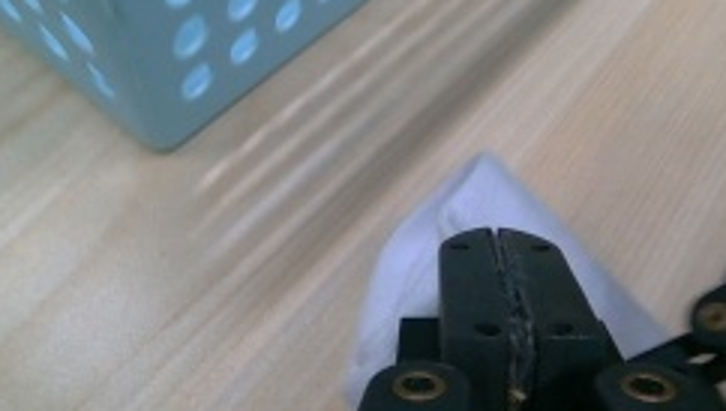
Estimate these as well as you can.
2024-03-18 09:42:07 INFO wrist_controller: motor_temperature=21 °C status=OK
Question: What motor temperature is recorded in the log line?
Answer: 21 °C

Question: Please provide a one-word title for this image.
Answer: Gripper

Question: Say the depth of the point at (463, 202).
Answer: Its depth is about 173 millimeters.

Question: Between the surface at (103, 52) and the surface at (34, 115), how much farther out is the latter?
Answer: 35 millimeters, approximately.

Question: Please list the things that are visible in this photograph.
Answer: A perforated container, a pale piece of fabric, a black gripper and a wood-grain surface are visible.

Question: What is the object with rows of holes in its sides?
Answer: It appears to be a plastic basket.

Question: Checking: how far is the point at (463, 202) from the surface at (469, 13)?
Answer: It comes to 69 millimeters.

